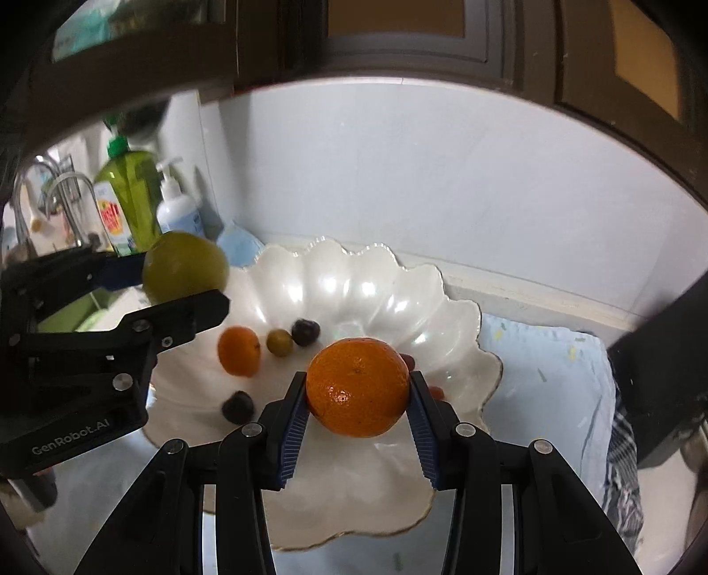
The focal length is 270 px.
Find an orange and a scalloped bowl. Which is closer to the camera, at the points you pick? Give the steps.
Orange: pixel (357, 394), depth ≈ 9.7 cm
Scalloped bowl: pixel (460, 336), depth ≈ 21.6 cm
Depths: 9.7 < 21.6
Closer to the camera: orange
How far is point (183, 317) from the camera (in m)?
0.095
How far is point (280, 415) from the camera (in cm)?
8.5
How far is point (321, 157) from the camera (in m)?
0.250
